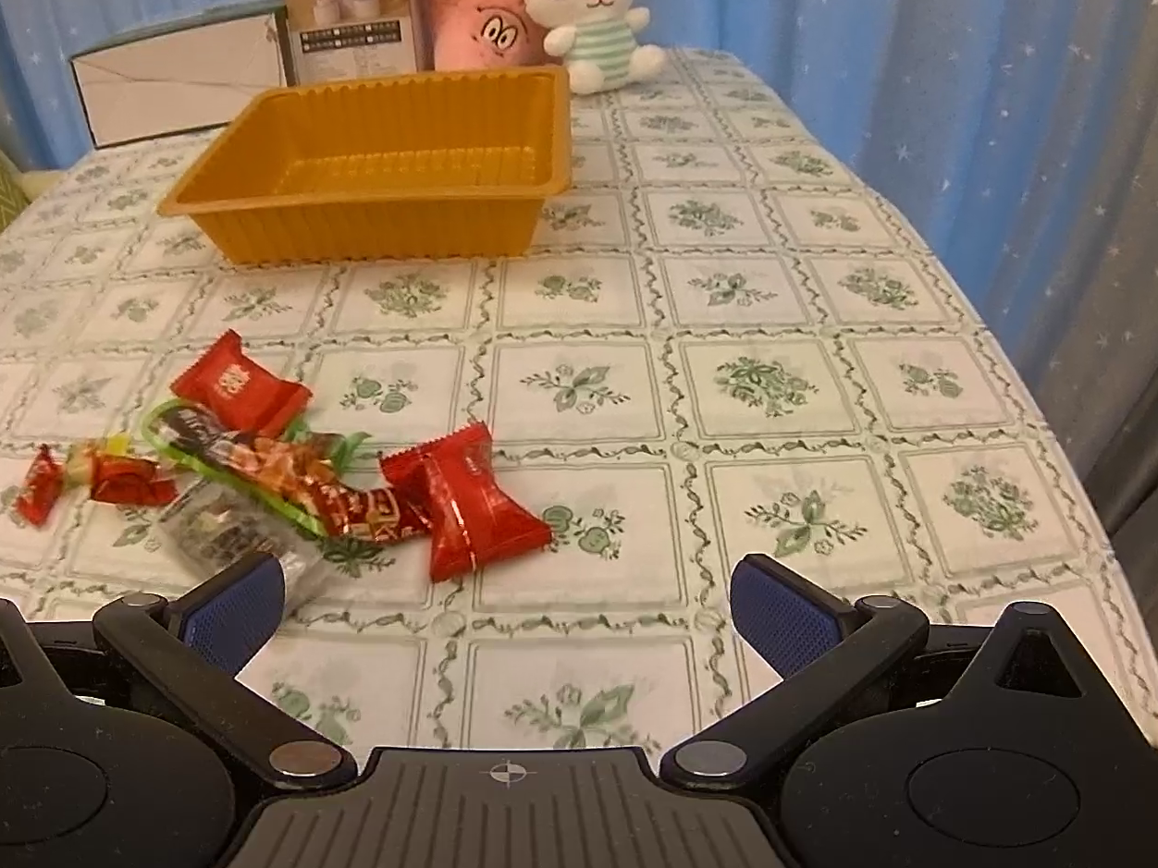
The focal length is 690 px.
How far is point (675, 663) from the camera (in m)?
0.242
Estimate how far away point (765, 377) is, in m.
0.351
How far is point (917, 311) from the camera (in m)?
0.385
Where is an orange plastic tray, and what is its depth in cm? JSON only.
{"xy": [439, 165], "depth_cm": 54.9}
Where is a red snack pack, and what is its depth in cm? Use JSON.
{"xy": [444, 478], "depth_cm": 28.0}
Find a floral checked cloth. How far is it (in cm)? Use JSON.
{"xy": [727, 357], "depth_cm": 36.5}
